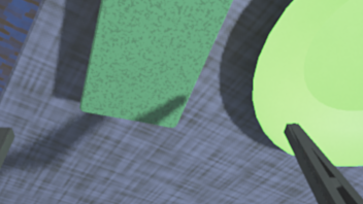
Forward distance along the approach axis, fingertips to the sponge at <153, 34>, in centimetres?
5.0cm
